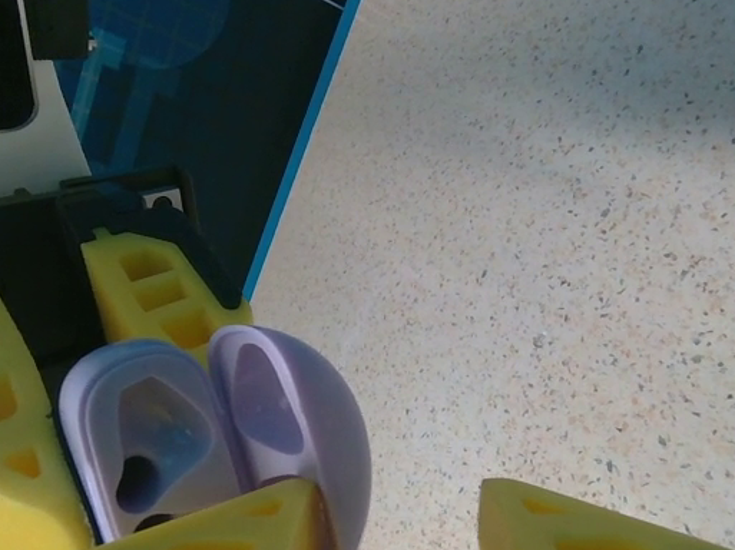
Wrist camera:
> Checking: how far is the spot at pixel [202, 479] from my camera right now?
9.3 centimeters
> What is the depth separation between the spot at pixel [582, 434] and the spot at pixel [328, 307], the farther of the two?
26.1 centimeters
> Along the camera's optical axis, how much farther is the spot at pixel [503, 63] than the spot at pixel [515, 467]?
9.7 centimeters
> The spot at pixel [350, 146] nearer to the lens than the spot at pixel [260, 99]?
yes
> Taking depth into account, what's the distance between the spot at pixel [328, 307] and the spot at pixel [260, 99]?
33.3 centimeters
